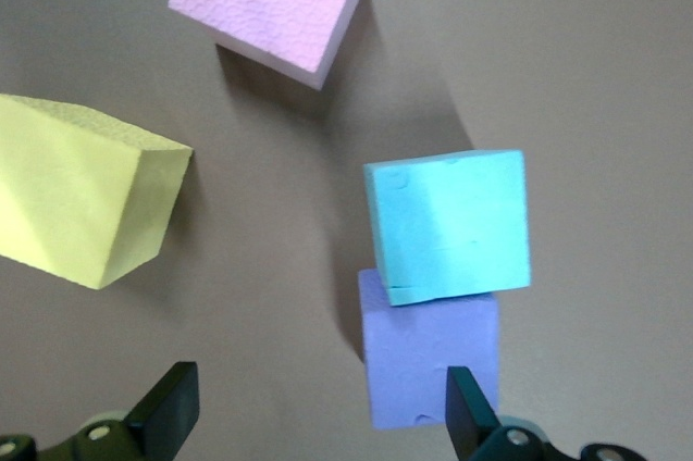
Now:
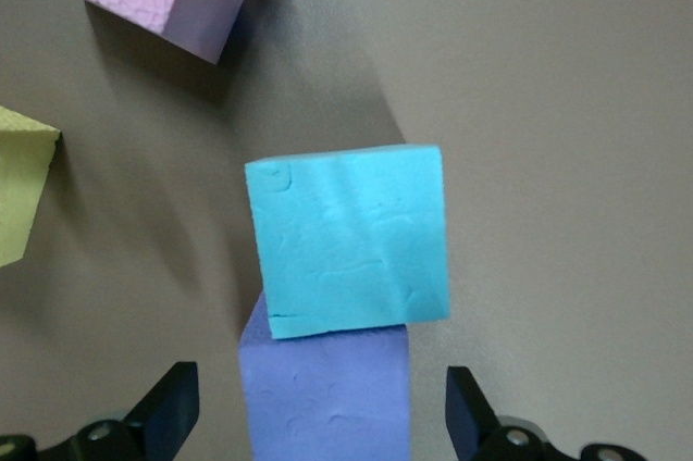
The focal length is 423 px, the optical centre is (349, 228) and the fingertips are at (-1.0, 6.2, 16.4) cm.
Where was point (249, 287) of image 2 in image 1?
[344, 271]
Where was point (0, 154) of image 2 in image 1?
[147, 169]
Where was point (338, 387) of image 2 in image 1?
[442, 345]
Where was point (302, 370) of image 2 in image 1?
[414, 331]
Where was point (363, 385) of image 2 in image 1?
[462, 342]
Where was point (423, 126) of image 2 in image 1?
[488, 134]
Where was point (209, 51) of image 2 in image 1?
[321, 82]
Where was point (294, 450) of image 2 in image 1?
[404, 399]
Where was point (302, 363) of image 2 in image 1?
[413, 325]
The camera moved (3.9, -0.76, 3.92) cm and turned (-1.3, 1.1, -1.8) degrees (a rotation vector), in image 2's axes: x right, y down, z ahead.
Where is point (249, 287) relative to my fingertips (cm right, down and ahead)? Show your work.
In image 1: (344, 271)
Lens distortion: small
Without the rotation = (344, 271) rotated by (1.3, -1.1, 1.8) degrees = (335, 261)
Shift in x = 335 - 249 = 86 px
Pixels from centre = 335 - 349 = -14 px
Depth = (focal length × move right - pixels from centre × move ahead) / shift = (423 × 3.9 - (-14) × 3.92) / 86 = (1649.7 - (-54.88)) / 86 = 1704.58 / 86 = 19.8 cm
Right of the camera = (x - centre x) × depth / focal length = (249 - 349) × 19.8 / 423 = -4.7 cm
Down from the camera = (y - centre y) × depth / focal length = (287 - 228) × 19.8 / 423 = 2.8 cm
From the fingertips = (right, down, depth) - fingertips = (-4.7, 2.8, 19.8) - (-1.0, 6.2, 16.4) = (-3.7, -3.4, 3.4) cm
Between the fingers? no
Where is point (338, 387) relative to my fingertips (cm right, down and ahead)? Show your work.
In image 1: (442, 345)
Lens distortion: small
Without the rotation = (442, 345) rotated by (1.3, -1.1, 1.8) degrees = (429, 337)
Shift in x = 429 - 338 = 91 px
Pixels from centre = 429 - 349 = 80 px
Depth = (focal length × move right - pixels from centre × move ahead) / shift = (423 × 3.9 - 80 × 3.92) / 91 = (1649.7 - 313.6) / 91 = 1336.1 / 91 = 14.7 cm
Right of the camera = (x - centre x) × depth / focal length = (338 - 349) × 14.7 / 423 = -0.4 cm
Down from the camera = (y - centre y) × depth / focal length = (387 - 228) × 14.7 / 423 = 5.5 cm
From the fingertips = (right, down, depth) - fingertips = (-0.4, 5.5, 14.7) - (-1.0, 6.2, 16.4) = (0.6, -0.7, -1.7) cm
Between the fingers? yes
